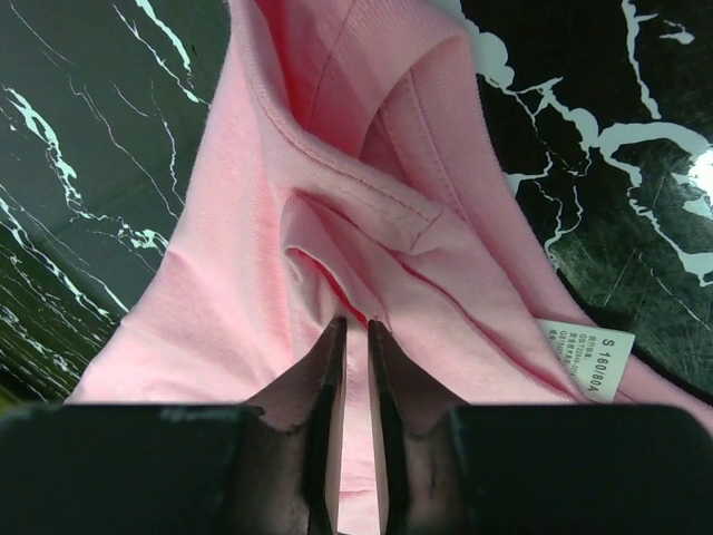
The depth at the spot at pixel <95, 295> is 29 cm.
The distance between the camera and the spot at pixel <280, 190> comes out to 13 cm.
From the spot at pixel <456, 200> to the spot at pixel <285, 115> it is 5 cm.
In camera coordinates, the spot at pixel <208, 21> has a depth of 12 cm.
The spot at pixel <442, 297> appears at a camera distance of 13 cm.
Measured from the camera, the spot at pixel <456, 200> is 12 cm away.
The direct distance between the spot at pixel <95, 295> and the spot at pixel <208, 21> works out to 24 cm.
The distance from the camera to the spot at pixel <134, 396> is 37 cm.
